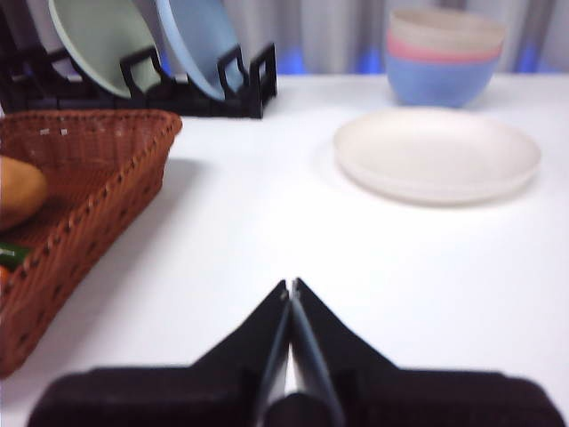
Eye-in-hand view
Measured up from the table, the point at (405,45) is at 3.6 inches.
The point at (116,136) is 1.9 inches above the table.
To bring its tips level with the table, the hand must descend 4.1 inches.
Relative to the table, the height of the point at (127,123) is 2.4 inches.
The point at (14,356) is 0.6 inches above the table.
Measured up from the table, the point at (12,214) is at 1.6 inches.
